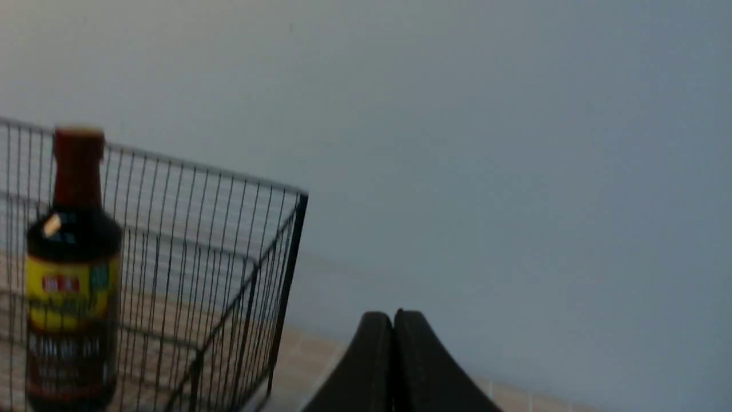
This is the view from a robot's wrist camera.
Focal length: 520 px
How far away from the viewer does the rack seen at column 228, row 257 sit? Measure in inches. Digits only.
26.8

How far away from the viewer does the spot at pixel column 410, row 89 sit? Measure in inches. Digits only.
23.1

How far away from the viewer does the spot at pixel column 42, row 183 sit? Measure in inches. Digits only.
28.1

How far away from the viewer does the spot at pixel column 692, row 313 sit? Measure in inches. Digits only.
23.2

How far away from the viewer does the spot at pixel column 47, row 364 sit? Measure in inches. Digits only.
15.9

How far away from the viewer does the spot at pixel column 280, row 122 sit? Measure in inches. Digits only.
24.6

